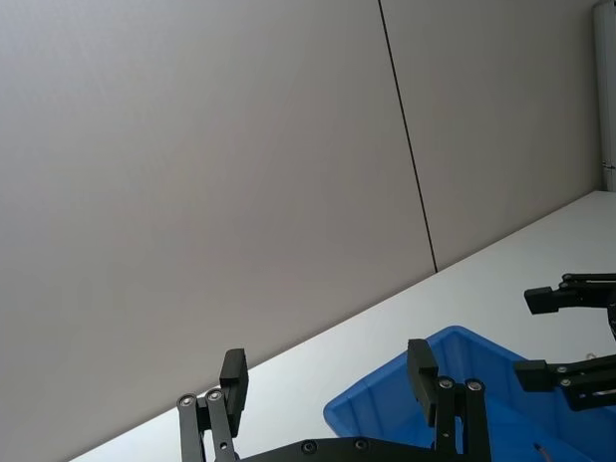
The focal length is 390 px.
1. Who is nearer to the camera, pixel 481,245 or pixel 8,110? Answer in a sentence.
The nearer one is pixel 8,110.
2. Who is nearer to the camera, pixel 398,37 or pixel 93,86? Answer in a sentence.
The nearer one is pixel 93,86.
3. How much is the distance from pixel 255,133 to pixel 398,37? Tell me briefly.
Around 26.3 cm.
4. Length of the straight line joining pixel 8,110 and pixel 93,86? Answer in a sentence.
It comes to 8.8 cm.
